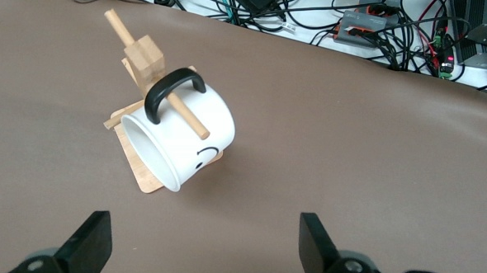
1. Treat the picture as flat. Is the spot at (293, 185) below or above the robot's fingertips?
Above.
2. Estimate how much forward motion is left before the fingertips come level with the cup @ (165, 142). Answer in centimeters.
13.5 centimeters.
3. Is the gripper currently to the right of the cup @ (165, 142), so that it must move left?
Yes
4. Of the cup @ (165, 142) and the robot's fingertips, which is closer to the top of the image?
The cup @ (165, 142).
